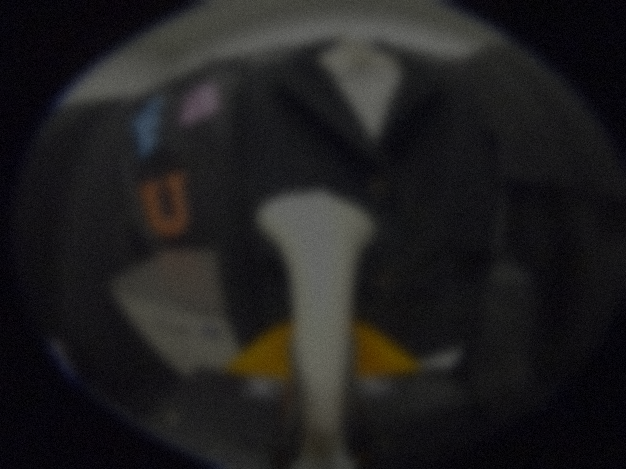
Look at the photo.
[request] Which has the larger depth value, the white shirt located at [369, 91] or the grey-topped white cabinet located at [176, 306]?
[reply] grey-topped white cabinet
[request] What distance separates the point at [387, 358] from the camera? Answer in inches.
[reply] 3.3
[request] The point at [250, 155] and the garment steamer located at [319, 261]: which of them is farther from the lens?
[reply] point at [250, 155]
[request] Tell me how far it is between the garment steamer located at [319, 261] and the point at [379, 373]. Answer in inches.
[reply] 3.2
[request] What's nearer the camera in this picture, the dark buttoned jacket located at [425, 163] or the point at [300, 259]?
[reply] point at [300, 259]
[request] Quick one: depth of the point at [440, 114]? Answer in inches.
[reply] 8.1
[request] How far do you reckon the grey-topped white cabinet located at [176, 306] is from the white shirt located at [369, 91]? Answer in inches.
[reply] 21.8
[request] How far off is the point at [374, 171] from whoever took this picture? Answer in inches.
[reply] 8.8
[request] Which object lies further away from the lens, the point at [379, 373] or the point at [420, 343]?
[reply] point at [420, 343]
